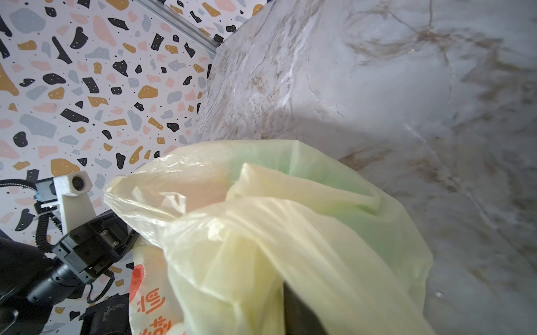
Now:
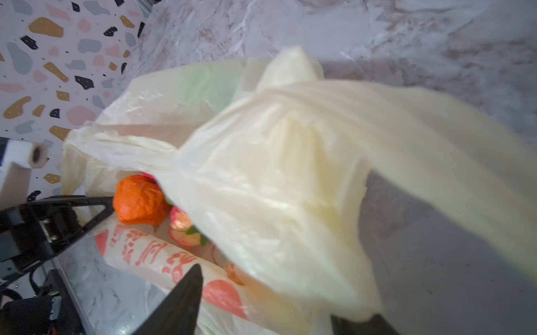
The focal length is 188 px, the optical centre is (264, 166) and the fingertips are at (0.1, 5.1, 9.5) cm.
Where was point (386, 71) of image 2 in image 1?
[478, 168]
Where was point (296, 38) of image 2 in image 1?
[346, 97]
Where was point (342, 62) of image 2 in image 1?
[408, 140]
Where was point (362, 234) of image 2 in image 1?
out of view
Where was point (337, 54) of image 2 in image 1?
[400, 127]
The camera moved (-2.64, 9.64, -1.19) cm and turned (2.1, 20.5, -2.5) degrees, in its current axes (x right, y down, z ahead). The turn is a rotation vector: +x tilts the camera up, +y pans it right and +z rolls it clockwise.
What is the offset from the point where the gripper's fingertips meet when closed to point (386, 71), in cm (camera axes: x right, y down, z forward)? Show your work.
Match in image 1: (478, 168)
Lens distortion: small
With the camera's turn undone = (478, 168) rotated by (-2.1, -20.5, 2.5) degrees = (365, 179)
Disparity in y = 179 - 71 = 108 px
Pixels from centre = 179 - 166 = 13 px
Depth = (focal length * move down - pixels from centre * move ahead) / disparity = (188 * 9.64 - 13 * (-1.19)) / 108 = (1812.32 - (-15.47)) / 108 = 1827.79 / 108 = 16.9 cm
Right of the camera ≈ 10.9 cm
Down from the camera ≈ -8.0 cm
Offset = (right, down, depth) - fingertips = (10.9, -8.0, 16.9) - (0.1, 5.1, 9.5) = (10.8, -13.1, 7.4) cm
Between the fingers? no
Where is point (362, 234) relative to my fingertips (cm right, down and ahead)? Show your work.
Match in image 1: out of view, so can't triangulate
Depth by eye ≈ 15.1 cm
Right of the camera ≈ 7.8 cm
Down from the camera ≈ 5.1 cm
Offset = (right, down, depth) - fingertips = (7.8, 5.1, 15.1) - (0.1, 5.1, 9.5) = (7.7, 0.0, 5.6) cm
Between the fingers? no
